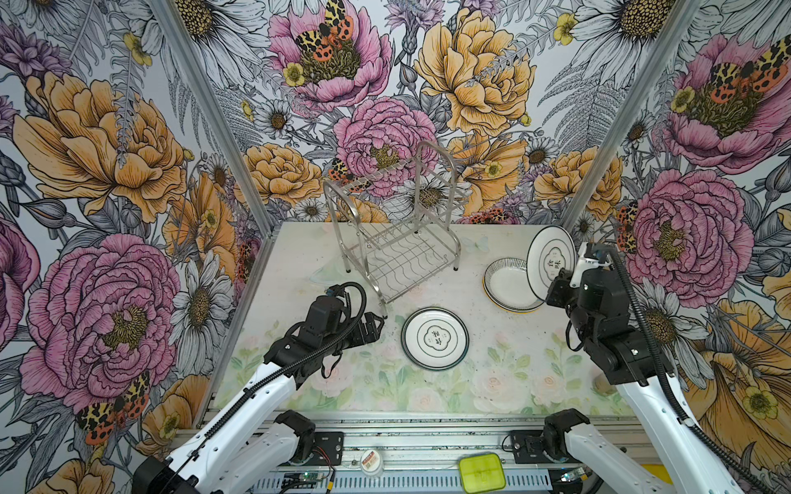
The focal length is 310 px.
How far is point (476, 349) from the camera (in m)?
0.919
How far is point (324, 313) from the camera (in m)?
0.583
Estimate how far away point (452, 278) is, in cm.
109.1
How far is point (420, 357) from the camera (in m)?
0.868
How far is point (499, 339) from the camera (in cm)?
94.1
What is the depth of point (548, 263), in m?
0.756
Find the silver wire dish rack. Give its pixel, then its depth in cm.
(401, 239), 76.6 cm
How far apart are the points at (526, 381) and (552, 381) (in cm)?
6.9
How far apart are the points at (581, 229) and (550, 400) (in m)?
0.669
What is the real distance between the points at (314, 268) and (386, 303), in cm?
34.3
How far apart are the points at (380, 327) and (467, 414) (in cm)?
34.2
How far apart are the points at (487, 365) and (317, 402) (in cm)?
47.7
